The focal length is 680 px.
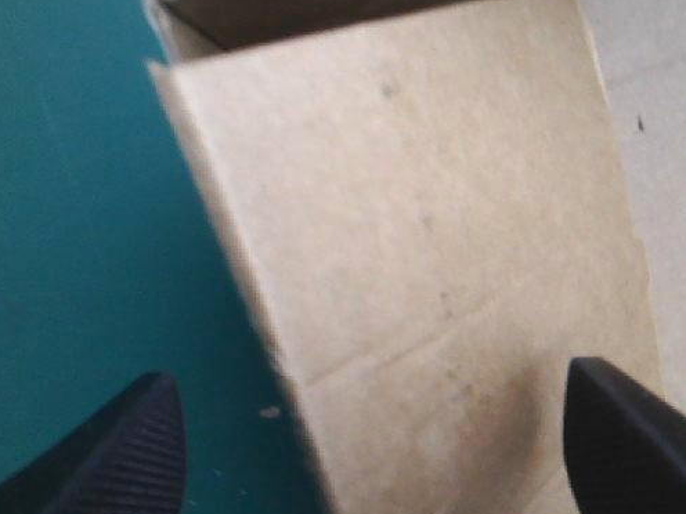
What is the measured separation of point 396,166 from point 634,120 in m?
0.10

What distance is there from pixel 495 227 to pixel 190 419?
12.1cm

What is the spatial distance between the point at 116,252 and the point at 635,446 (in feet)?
0.49

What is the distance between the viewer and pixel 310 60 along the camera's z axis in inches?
3.66

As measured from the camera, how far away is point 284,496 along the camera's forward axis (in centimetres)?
20.9

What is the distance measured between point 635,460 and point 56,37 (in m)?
0.17

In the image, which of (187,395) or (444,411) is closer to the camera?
(444,411)

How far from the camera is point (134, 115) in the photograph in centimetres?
18.5

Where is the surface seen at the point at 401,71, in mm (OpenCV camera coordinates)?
(9, -30, 108)

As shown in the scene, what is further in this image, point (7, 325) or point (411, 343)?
point (7, 325)

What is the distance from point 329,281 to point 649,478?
0.05 meters

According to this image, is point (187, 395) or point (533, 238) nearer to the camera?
point (533, 238)

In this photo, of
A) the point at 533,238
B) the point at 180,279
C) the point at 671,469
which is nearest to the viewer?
the point at 671,469

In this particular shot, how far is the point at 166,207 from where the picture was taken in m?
0.19

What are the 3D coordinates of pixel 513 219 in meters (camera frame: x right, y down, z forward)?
(0.033, -0.007, 0.131)

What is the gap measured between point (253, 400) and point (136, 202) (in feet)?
0.22

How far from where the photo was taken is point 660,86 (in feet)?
0.57

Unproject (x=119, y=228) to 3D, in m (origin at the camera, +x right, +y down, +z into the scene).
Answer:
(-0.062, -0.008, 0.193)

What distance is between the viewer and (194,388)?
7.99 inches

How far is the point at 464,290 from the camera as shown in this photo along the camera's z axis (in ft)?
0.38

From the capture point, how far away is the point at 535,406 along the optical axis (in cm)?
13.2

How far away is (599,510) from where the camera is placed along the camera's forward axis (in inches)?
4.14

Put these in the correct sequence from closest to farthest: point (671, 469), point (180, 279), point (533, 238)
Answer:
point (671, 469) → point (533, 238) → point (180, 279)
